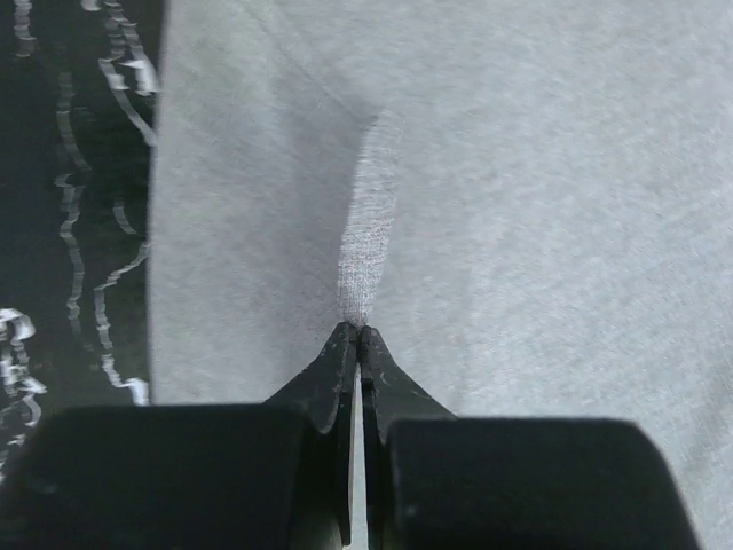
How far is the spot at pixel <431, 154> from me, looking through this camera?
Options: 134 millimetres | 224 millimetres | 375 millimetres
224 millimetres

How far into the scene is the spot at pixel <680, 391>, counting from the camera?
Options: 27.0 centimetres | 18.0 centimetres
27.0 centimetres

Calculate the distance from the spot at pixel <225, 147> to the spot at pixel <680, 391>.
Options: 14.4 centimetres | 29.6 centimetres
29.6 centimetres

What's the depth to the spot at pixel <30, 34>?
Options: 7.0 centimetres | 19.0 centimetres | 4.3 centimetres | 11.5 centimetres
19.0 centimetres

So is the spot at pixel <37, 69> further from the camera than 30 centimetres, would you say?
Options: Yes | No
No

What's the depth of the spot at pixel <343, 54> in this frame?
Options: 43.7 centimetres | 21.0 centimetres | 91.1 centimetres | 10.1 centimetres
21.0 centimetres

